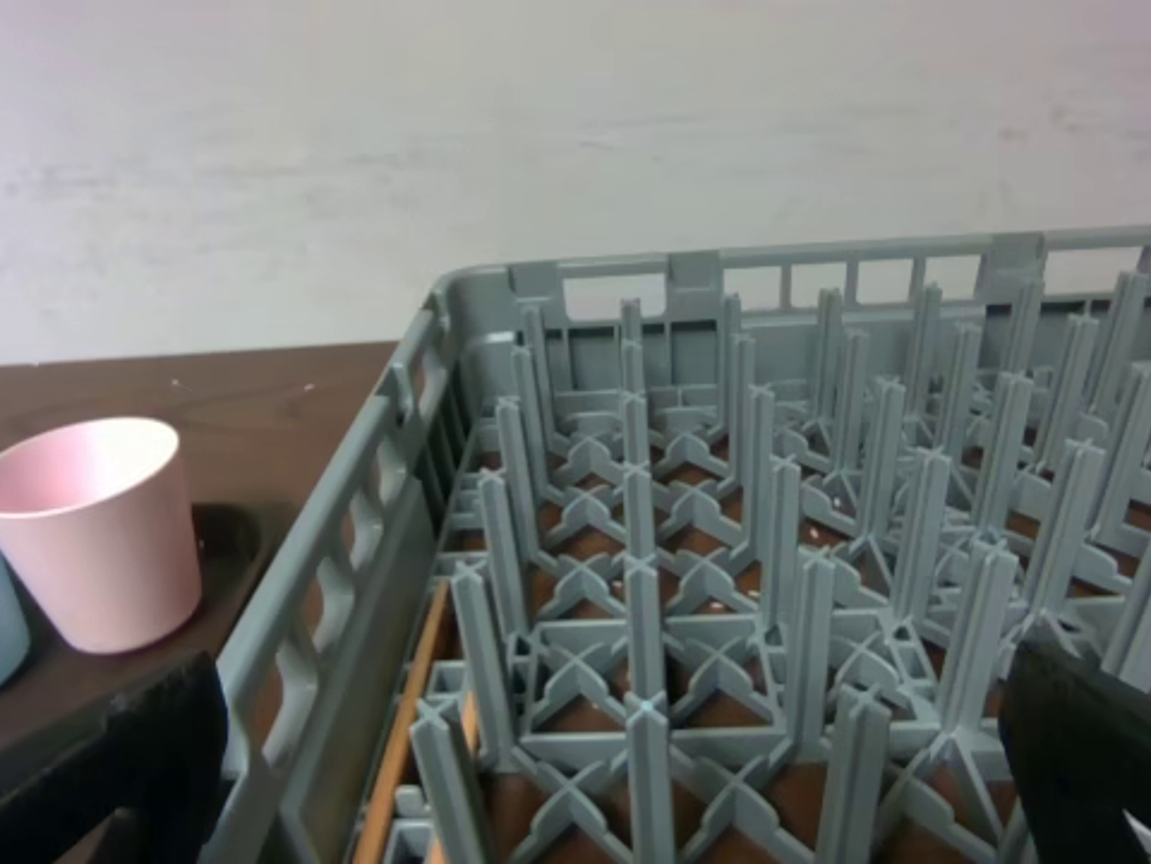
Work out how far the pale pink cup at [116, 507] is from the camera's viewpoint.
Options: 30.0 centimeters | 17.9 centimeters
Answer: 30.0 centimeters
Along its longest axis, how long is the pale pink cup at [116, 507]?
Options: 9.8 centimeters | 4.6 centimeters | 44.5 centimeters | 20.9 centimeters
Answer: 9.8 centimeters
